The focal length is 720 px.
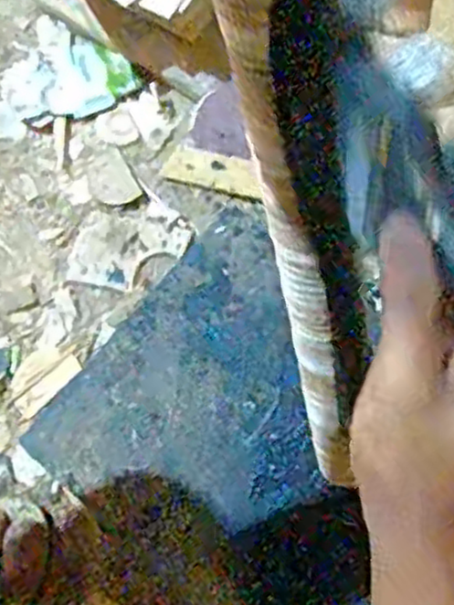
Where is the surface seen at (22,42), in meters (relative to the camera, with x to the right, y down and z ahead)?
(-0.223, -0.285, 0.798)

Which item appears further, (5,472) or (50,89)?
(50,89)

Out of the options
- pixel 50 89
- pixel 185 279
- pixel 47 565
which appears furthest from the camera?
pixel 50 89

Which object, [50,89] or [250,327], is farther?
[50,89]

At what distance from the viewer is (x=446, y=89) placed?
0.684m

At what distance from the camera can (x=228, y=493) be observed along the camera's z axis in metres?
0.602

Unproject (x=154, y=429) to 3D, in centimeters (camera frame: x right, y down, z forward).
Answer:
(-6.1, 10.9, 64.1)

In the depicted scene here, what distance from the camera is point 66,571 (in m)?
0.604

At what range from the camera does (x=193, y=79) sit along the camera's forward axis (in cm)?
72.8

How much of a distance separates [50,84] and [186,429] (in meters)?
0.385

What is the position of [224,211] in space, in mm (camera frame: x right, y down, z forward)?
(-2, -88, 693)

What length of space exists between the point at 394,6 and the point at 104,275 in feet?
1.306

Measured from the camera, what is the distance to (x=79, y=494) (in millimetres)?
633

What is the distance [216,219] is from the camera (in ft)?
2.272

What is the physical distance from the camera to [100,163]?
0.736 meters

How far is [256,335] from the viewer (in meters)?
0.654

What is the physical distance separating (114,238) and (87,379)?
137 mm

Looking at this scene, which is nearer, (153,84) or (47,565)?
(47,565)

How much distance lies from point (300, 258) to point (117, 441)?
12.23 inches

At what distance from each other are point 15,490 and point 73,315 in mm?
159

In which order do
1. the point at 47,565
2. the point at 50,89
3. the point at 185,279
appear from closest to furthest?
1. the point at 47,565
2. the point at 185,279
3. the point at 50,89

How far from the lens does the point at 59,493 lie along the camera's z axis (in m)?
0.635

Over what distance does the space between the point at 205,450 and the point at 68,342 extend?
16.5 cm
